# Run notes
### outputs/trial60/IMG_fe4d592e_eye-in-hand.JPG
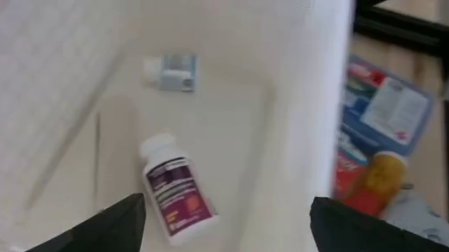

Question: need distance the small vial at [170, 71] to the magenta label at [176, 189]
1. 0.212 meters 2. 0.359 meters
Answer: 1

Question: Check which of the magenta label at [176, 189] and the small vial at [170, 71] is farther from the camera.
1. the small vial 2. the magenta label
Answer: 1

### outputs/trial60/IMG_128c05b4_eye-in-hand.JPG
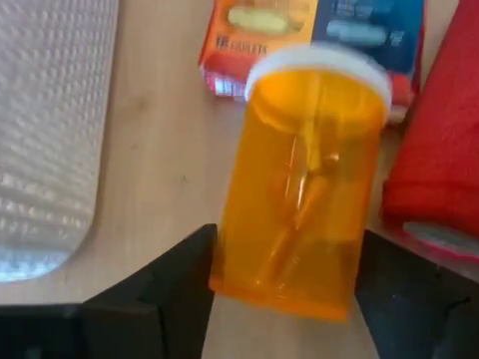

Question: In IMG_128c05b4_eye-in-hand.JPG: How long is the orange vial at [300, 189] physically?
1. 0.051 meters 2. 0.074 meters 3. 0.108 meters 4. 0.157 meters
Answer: 2

